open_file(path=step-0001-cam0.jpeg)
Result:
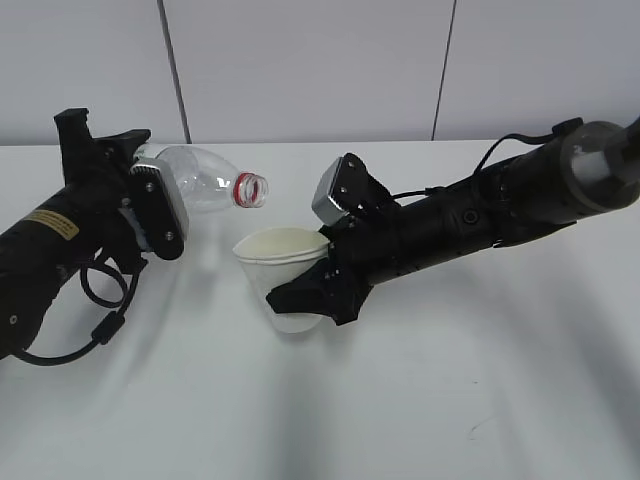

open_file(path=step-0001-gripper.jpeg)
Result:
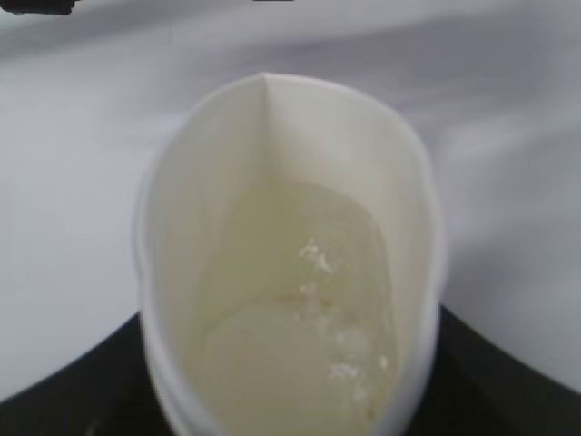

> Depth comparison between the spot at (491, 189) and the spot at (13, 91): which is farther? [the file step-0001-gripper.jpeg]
The spot at (13, 91) is farther.
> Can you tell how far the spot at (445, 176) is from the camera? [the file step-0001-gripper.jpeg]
Roughly 238 mm.
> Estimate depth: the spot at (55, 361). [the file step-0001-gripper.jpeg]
That's 206 mm.
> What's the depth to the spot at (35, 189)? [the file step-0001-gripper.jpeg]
Depth: 277 mm.
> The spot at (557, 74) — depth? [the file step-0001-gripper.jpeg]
Close to 274 mm.
